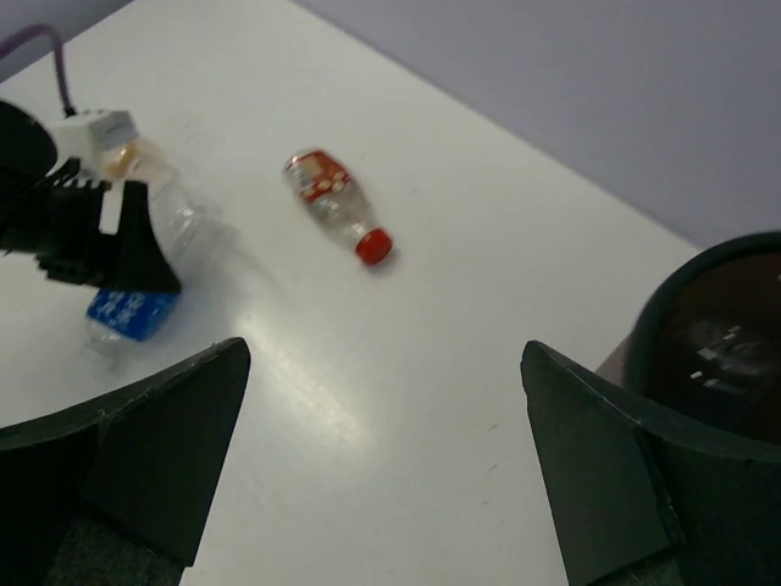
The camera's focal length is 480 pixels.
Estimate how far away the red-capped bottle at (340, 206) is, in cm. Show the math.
True size ≈ 14.9 cm
Opposite edges: (299, 153), (381, 259)
Size in pixels = √((381 - 299)² + (259 - 153)²) = 134 px
Depth = focal length · true size / size in pixels = 480 · 14.9 / 134 = 53.4 cm
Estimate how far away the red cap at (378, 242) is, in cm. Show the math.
True size ≈ 3.8 cm
Opposite edges: (362, 259), (388, 233)
Size in pixels = √((388 - 362)² + (259 - 233)²) = 37 px
Depth = focal length · true size / size in pixels = 480 · 3.8 / 37 = 49.3 cm
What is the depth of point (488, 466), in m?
0.431
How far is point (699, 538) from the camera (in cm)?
6.2
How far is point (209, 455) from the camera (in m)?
0.121
